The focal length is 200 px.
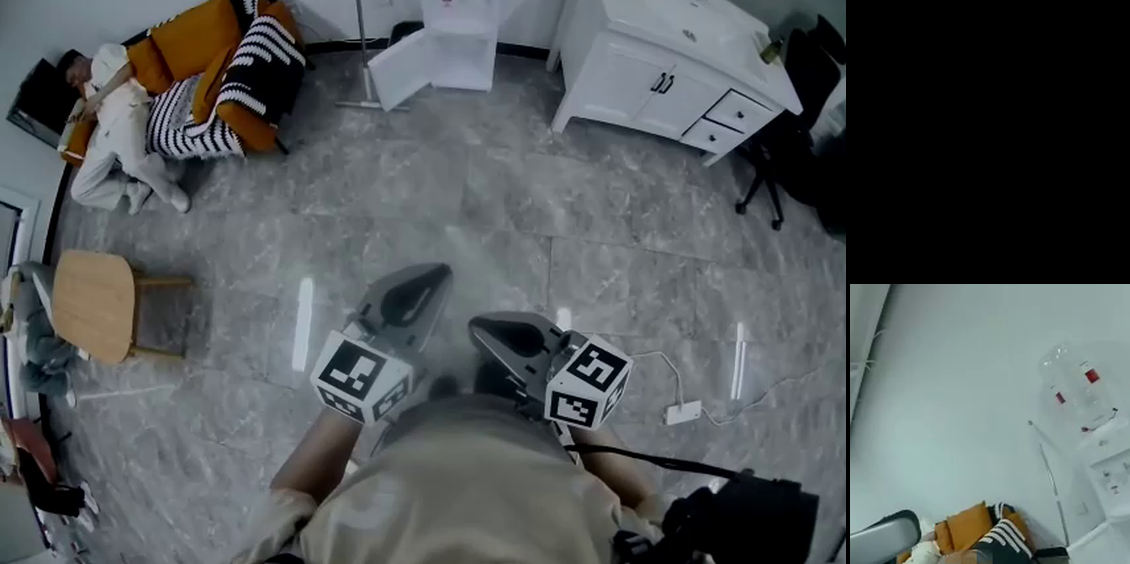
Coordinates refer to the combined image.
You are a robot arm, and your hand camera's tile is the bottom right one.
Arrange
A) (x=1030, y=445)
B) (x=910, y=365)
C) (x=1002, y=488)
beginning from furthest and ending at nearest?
(x=910, y=365)
(x=1002, y=488)
(x=1030, y=445)

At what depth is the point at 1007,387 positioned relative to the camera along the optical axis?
1600mm

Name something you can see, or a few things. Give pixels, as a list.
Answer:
- dispenser (1113, 494)

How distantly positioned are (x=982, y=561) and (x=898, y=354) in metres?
2.047

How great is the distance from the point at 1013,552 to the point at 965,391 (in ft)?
4.232

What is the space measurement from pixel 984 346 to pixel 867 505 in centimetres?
305.9

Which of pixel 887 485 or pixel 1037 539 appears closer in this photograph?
pixel 1037 539

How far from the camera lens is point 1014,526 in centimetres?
151.9

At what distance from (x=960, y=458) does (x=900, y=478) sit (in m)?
1.191

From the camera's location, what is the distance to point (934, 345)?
1.799 meters

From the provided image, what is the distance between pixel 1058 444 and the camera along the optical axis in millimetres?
1502

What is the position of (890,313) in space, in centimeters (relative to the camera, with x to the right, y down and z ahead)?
(-85.8, -118.4, 191.7)

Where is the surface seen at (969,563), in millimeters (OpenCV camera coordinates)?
(-58, 873, 1133)

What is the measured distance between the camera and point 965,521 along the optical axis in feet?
5.590

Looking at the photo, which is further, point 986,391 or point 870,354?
point 870,354

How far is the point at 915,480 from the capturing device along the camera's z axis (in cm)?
242.0

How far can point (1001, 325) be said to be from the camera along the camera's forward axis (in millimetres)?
1507

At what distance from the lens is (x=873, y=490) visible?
3.071 metres
